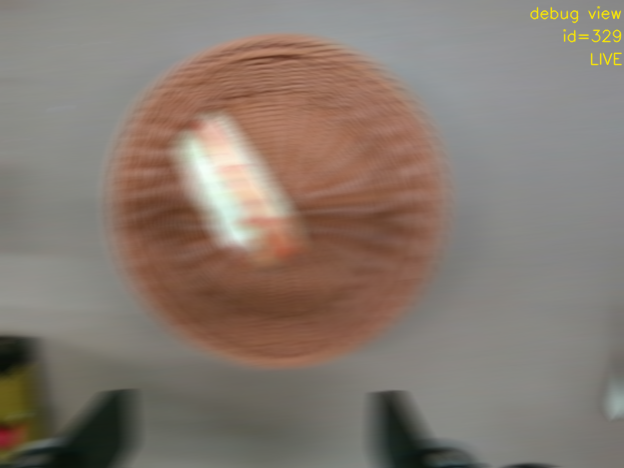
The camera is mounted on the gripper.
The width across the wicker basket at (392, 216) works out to twenty-nine centimetres.
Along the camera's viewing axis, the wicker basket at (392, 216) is forty centimetres out.
